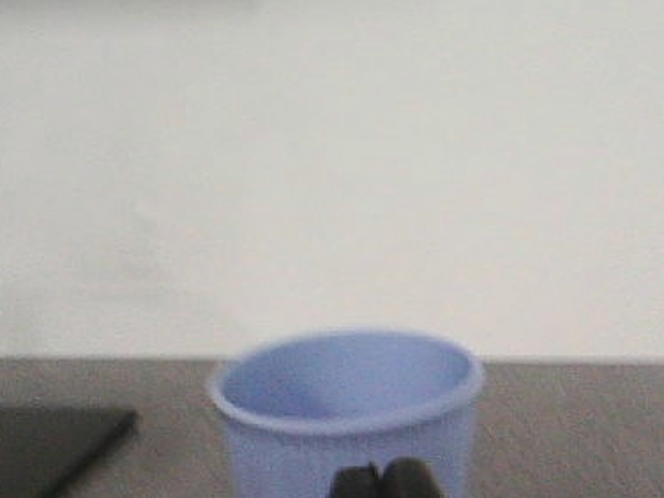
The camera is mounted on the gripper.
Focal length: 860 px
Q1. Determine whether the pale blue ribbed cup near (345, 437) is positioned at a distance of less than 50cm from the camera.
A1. yes

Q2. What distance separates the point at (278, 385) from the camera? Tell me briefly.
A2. Roughly 29.1cm.

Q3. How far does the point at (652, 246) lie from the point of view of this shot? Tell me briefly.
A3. 52.3cm from the camera.

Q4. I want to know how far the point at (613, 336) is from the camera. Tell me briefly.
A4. Somewhere near 53.8cm.

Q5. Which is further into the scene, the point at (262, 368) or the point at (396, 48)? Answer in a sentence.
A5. I'd go with the point at (396, 48).

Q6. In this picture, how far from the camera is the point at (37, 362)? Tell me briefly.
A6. Estimated at 61.3cm.

